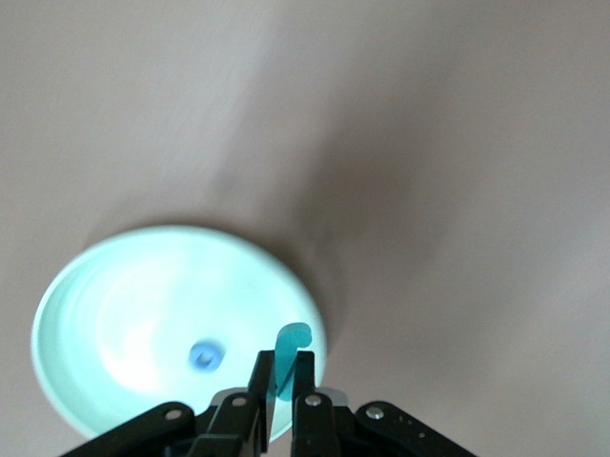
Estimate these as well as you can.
between the point at (224,36) and the point at (123,404) which is further from camera
the point at (123,404)

between the point at (162,234) and the point at (429,352) which is further from camera
the point at (429,352)

between the point at (249,429) and the point at (587,277) which is further from camera
the point at (587,277)

For this image, is the point at (33,270) less than 62 cm away from the camera?
yes

